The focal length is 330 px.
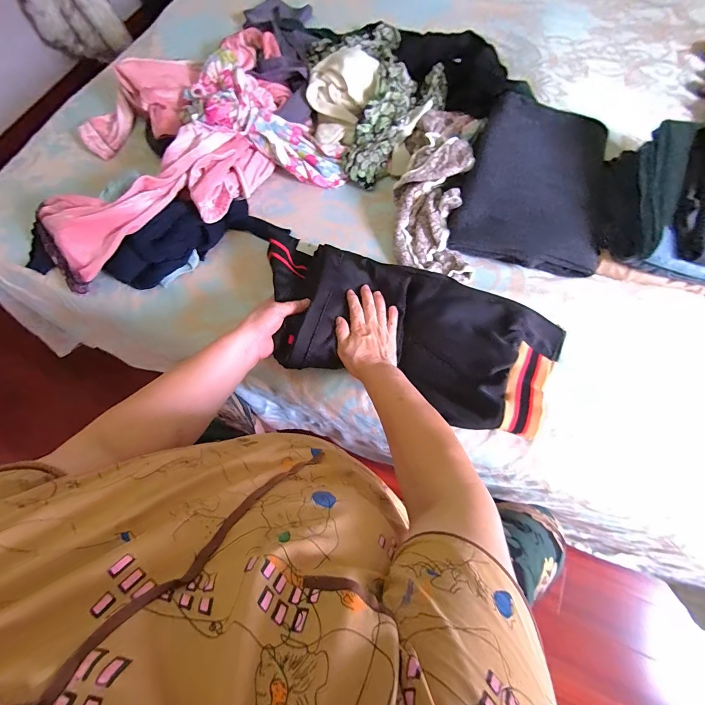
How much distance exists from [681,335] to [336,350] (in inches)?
23.62

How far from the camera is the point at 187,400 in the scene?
1.436 feet

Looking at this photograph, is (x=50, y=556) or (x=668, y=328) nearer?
(x=50, y=556)

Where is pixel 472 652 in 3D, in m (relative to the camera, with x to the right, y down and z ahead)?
(0.061, 0.153, 0.169)

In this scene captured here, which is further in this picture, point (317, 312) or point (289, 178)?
point (289, 178)

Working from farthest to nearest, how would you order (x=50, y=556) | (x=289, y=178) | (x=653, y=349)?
(x=289, y=178) > (x=653, y=349) > (x=50, y=556)

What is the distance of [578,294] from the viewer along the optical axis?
0.594 metres

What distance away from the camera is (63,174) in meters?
0.762

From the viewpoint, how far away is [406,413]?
16.09 inches

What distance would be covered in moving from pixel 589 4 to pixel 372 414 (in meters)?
1.280

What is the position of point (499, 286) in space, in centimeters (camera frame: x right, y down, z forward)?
(26.5, -11.9, 59.6)

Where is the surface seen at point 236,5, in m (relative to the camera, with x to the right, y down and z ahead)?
(-0.365, -1.089, 1.041)

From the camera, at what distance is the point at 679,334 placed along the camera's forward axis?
578 millimetres

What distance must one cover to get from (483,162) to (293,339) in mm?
492

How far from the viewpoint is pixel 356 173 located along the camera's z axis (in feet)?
2.227

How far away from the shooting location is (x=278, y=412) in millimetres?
751

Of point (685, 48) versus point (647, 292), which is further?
point (685, 48)

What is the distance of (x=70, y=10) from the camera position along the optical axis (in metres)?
1.563

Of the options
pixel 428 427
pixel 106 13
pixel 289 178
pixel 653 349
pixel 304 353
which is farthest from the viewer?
pixel 106 13

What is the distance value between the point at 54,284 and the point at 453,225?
31.89 inches

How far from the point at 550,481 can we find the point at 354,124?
2.536 feet

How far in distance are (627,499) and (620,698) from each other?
893 mm

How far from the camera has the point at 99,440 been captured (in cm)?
39.0
